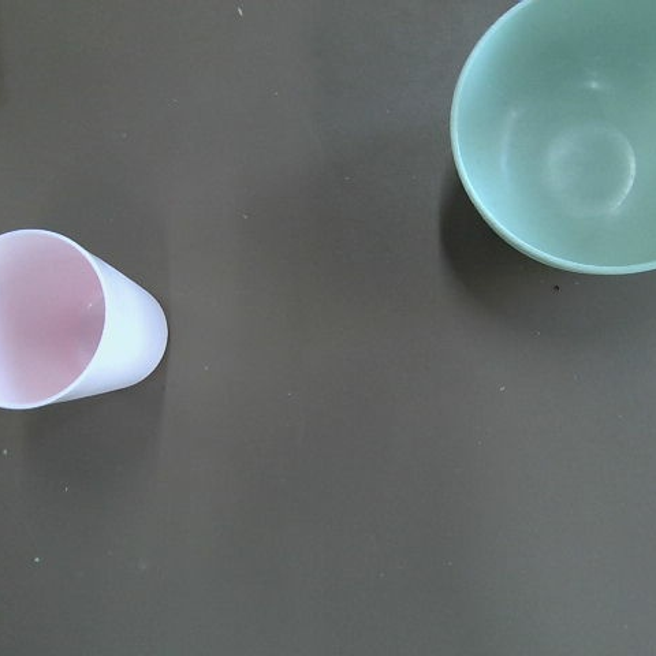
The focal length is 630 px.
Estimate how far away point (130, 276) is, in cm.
35.0
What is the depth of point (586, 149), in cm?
32.0
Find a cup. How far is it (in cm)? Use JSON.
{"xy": [44, 327], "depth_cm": 32.5}
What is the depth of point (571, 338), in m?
0.32
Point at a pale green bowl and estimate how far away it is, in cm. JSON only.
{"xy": [612, 122], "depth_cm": 31.9}
